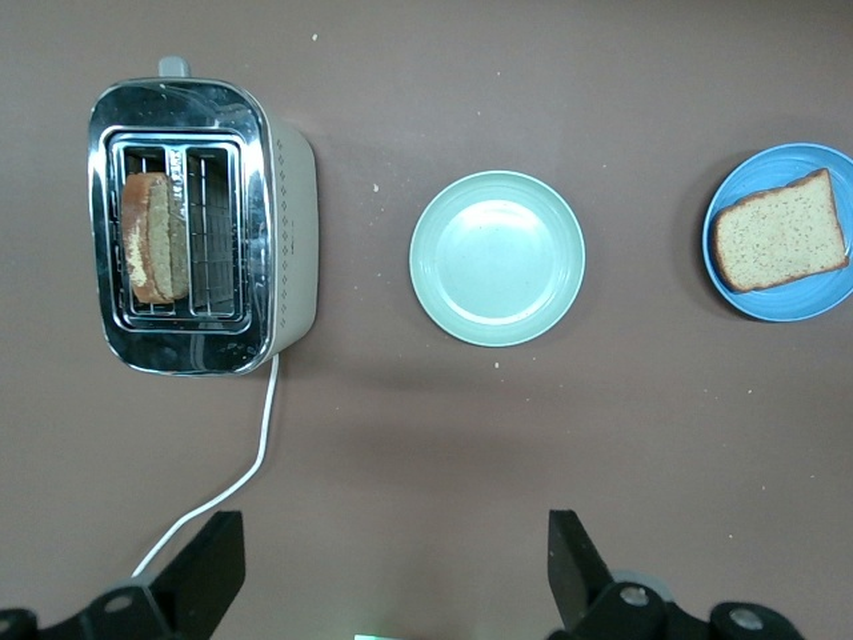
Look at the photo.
hand-frame displacement to the toaster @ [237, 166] - 148 millimetres left; 170 millimetres up; 271 millimetres forward
